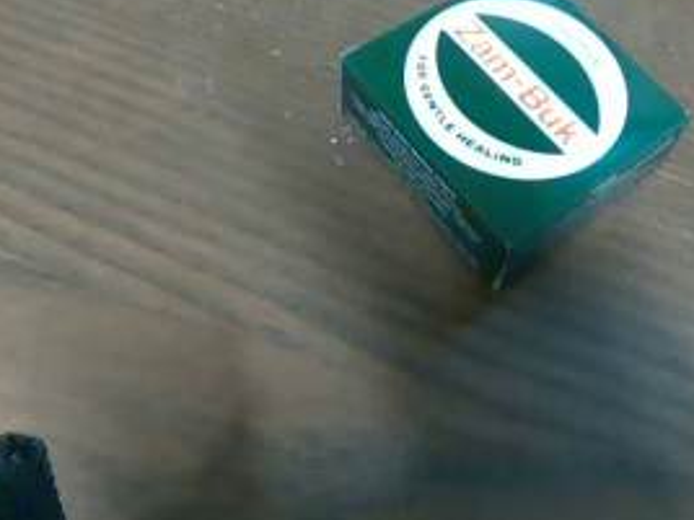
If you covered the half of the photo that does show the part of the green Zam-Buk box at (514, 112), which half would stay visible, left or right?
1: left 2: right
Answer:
1
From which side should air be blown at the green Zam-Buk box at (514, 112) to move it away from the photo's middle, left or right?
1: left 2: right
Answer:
1
